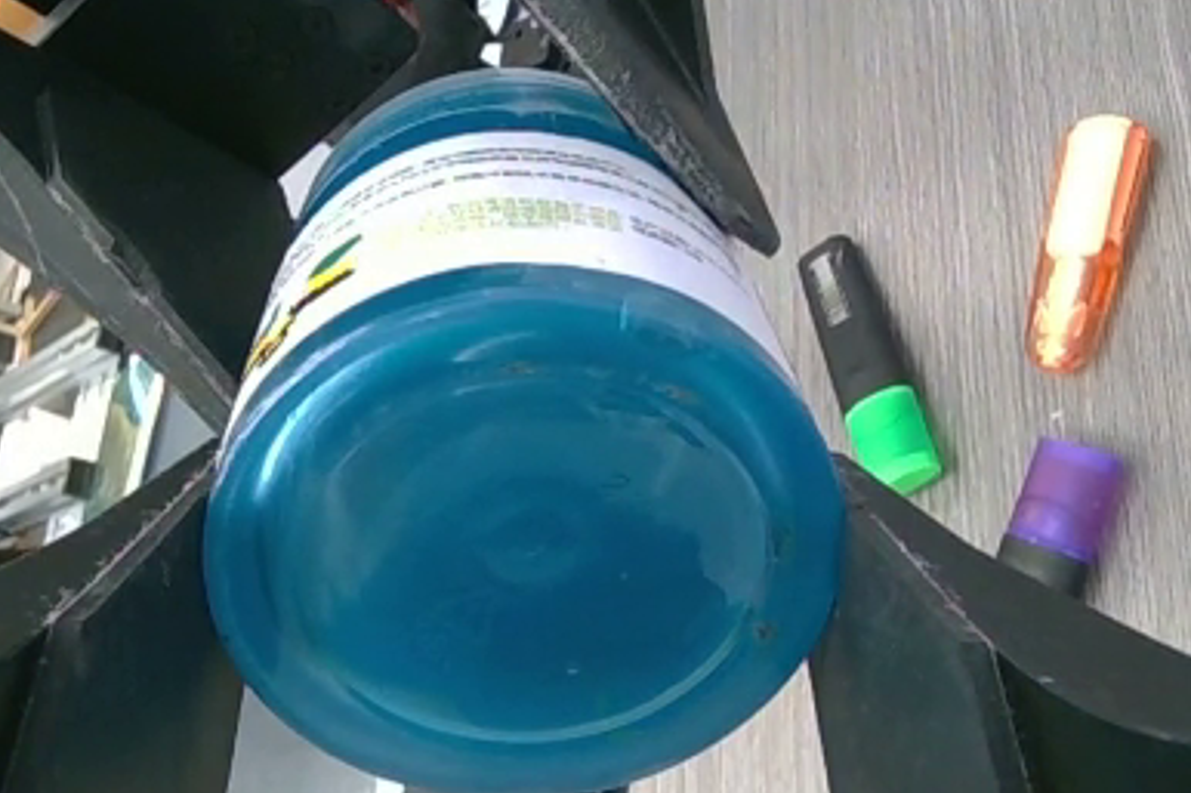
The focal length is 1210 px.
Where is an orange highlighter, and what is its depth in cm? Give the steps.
Position in the image: (1106, 152)
Endpoints: (1056, 372), (1115, 116)
Size in the image = √((1115 - 1056)² + (372 - 116)²) = 263 px
Real size ≈ 8.5 cm
Distance from the camera = focal length · real size / size in the image = 1210 · 8.5 / 263 = 39.1 cm
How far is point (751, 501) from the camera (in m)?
0.117
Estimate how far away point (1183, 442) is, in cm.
35.3
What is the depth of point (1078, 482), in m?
0.357
